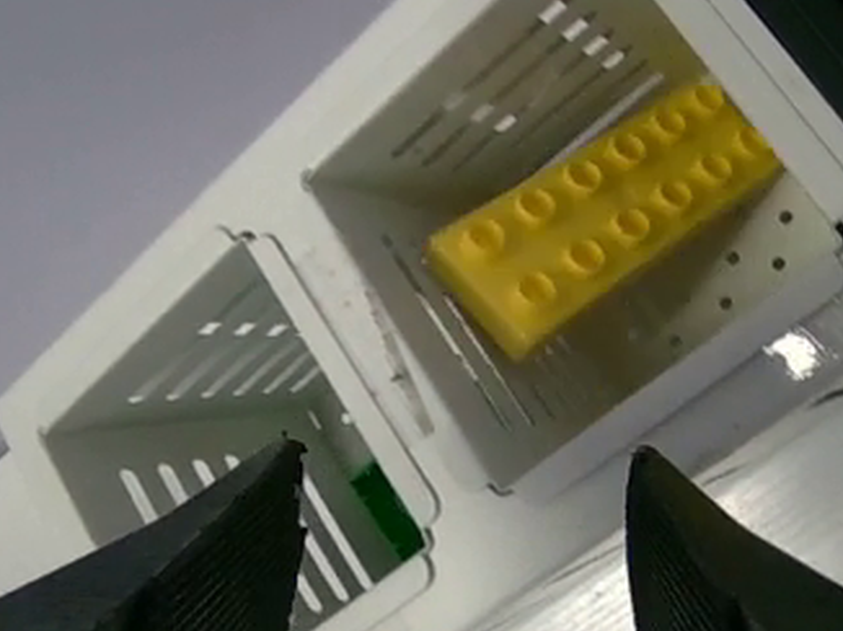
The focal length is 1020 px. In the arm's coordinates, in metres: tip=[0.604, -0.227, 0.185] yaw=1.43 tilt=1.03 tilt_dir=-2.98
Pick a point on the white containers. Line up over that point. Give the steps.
White containers: pixel (394, 265)
Going straight down, the gripper lands at: (553, 453)
Error right in the picture ≈ -0.041 m
Error up in the picture ≈ 0.038 m
Picture right, in the arm's axes = (cos(yaw), sin(yaw)) = (cos(1.43), sin(1.43)) = (0.140, 0.990)
Picture up, in the arm's axes = (-sin(yaw), cos(yaw)) = (-0.990, 0.140)
Move = error right × picture right + error up × picture up = -0.041 × (0.140, 0.990) + 0.038 × (-0.990, 0.140) = (-0.043, -0.035) m
Goal = tip + move = (0.604, -0.227) + (-0.043, -0.035) = (0.561, -0.262) m
Length of the move = √((-0.043)² + (-0.035)²) = 0.055 m
Already lined up (within 0.02 m)? 0.055 ≥ 0.02, so no
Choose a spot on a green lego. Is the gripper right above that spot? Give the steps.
Green lego: pixel (371, 502)
Going straight down, the gripper lands at: (553, 453)
Error right in the picture ≈ -0.108 m
Error up in the picture ≈ -0.021 m
Picture right, in the arm's axes = (cos(yaw), sin(yaw)) = (cos(1.43), sin(1.43)) = (0.140, 0.990)
Picture up, in the arm's axes = (-sin(yaw), cos(yaw)) = (-0.990, 0.140)
Move = error right × picture right + error up × picture up = -0.108 × (0.140, 0.990) + (-0.021) × (-0.990, 0.140) = (0.006, -0.110) m
Goal = tip + move = (0.604, -0.227) + (0.006, -0.110) = (0.610, -0.337) m
Length of the move = √(0.006² + (-0.110)²) = 0.110 m
Lined up (within 0.02 m)? 0.110 ≥ 0.02, so no
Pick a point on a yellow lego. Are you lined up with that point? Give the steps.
Yellow lego: pixel (603, 218)
Going straight down, the gripper lands at: (553, 453)
Error right in the picture ≈ -0.009 m, ignoring height (the point only appears right of the landing spot because of the viewpoint)
Error up in the picture ≈ 0.051 m
Picture right, in the arm's axes = (cos(yaw), sin(yaw)) = (cos(1.43), sin(1.43)) = (0.140, 0.990)
Picture up, in the arm's axes = (-sin(yaw), cos(yaw)) = (-0.990, 0.140)
Move = error right × picture right + error up × picture up = -0.009 × (0.140, 0.990) + 0.051 × (-0.990, 0.140) = (-0.052, -0.002) m
Goal = tip + move = (0.604, -0.227) + (-0.052, -0.002) = (0.552, -0.229) m
Length of the move = √((-0.052)² + (-0.002)²) = 0.052 m
Lined up (within 0.02 m)? 0.052 ≥ 0.02, so no
